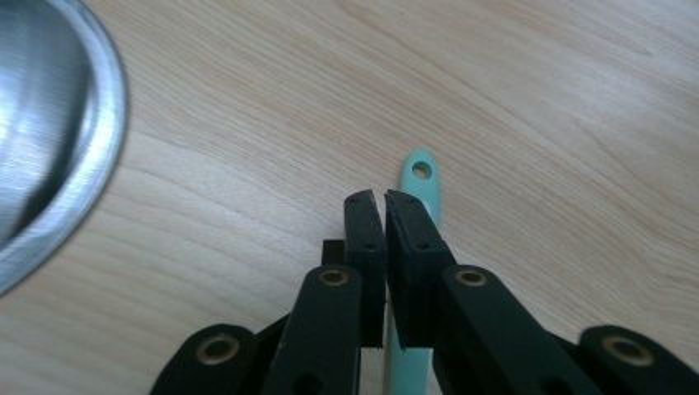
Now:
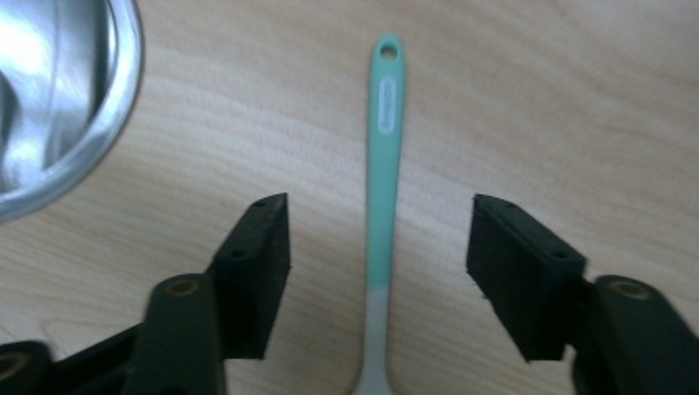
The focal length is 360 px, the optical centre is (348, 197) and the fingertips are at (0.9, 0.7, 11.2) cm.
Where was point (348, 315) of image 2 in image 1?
out of view
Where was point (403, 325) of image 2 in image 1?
out of view
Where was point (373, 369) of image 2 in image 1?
out of view
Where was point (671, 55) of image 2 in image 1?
out of view
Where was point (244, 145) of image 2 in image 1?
[234, 266]
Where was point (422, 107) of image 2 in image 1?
[460, 239]
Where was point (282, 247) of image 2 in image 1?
out of view
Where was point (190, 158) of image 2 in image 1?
[157, 281]
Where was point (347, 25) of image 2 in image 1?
[372, 136]
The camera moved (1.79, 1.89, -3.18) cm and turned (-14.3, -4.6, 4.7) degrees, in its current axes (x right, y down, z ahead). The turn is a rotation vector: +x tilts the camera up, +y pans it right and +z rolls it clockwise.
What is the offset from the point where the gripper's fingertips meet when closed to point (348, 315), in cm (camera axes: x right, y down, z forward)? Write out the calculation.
In image 1: out of view, so can't triangulate
Depth ≈ 15.3 cm
Right of the camera = (x − centre x) × depth ÷ focal length = (348 − 348) × 15.3 ÷ 360 = 0.0 cm
Down from the camera = (y − centre y) × depth ÷ focal length = (315 − 197) × 15.3 ÷ 360 = 5.0 cm
From the fingertips = (right, down, depth) − fingertips = (0.0, 5.0, 15.3) − (0.9, 0.7, 11.2) = (-0.9, 4.3, 4.1) cm
Between the fingers? no
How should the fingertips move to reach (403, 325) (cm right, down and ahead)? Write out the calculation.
In image 1: out of view, so can't triangulate
Depth ≈ 15.3 cm
Right of the camera = (x − centre x) × depth ÷ focal length = (403 − 348) × 15.3 ÷ 360 = 2.3 cm
Down from the camera = (y − centre y) × depth ÷ focal length = (325 − 197) × 15.3 ÷ 360 = 5.4 cm
From the fingertips = (right, down, depth) − fingertips = (2.3, 5.4, 15.3) − (0.9, 0.7, 11.2) = (1.4, 4.7, 4.1) cm
Between the fingers? no
